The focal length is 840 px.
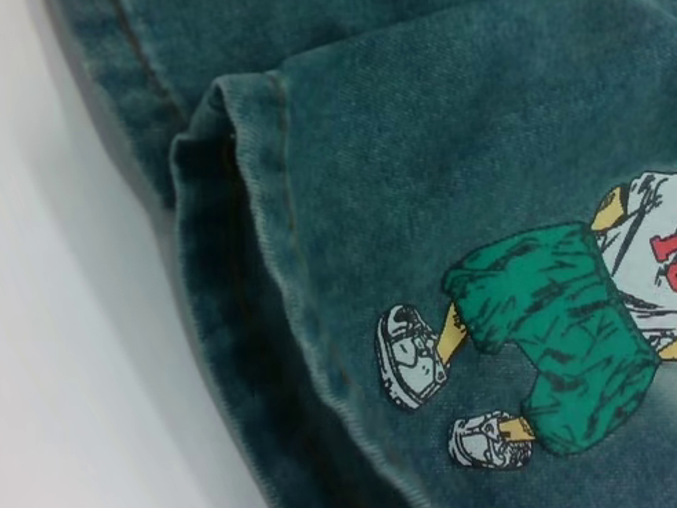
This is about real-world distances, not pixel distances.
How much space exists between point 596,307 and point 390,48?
93 millimetres

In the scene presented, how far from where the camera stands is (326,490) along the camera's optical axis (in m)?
0.192

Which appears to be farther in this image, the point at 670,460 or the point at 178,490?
the point at 670,460

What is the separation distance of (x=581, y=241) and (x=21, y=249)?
0.151 meters

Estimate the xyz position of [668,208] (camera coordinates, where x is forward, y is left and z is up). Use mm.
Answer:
(262, -102, 14)

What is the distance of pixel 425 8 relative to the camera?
239mm

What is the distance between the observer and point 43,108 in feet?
0.635

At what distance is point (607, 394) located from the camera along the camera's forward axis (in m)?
0.231

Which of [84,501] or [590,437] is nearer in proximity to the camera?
[84,501]

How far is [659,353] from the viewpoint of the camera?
244 mm

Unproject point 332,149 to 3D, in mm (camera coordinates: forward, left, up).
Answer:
(211, 2, 26)

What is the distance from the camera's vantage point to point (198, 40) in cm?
21.2

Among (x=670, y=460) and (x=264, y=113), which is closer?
(x=264, y=113)

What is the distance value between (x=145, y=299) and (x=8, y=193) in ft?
0.123

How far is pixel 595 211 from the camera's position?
0.811 feet

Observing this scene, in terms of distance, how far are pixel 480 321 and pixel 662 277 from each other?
7.0cm

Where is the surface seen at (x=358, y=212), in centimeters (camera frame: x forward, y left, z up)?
(21.0, -0.5, 1.0)

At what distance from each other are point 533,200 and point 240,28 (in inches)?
3.64

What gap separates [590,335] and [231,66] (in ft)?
0.400

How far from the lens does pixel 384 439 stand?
19.7cm

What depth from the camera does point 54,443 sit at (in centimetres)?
17.3
